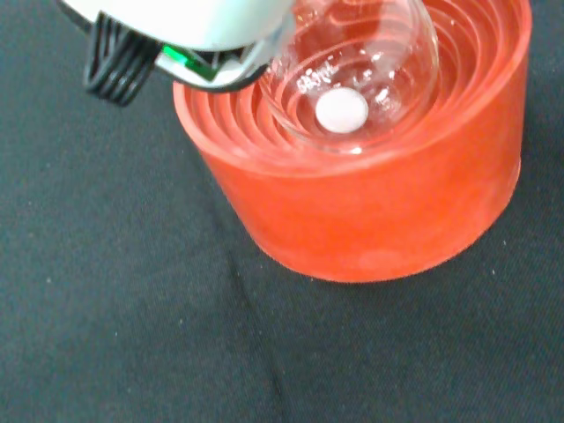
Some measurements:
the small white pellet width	1.4 centimeters
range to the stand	13.2 centimeters
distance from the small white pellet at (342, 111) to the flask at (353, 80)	0.9 centimeters
